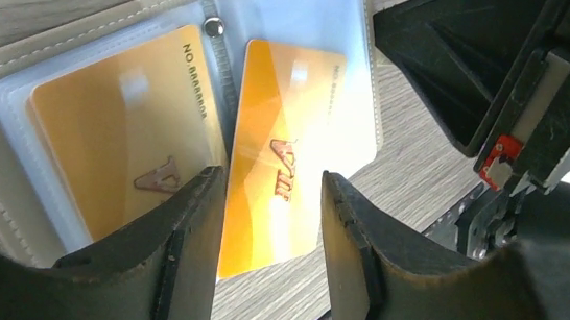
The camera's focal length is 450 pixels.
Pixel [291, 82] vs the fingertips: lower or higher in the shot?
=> higher
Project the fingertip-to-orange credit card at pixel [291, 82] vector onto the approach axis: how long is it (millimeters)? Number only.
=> 37
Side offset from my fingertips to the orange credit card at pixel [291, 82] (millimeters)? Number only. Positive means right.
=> 8
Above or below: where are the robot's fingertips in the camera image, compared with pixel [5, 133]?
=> below
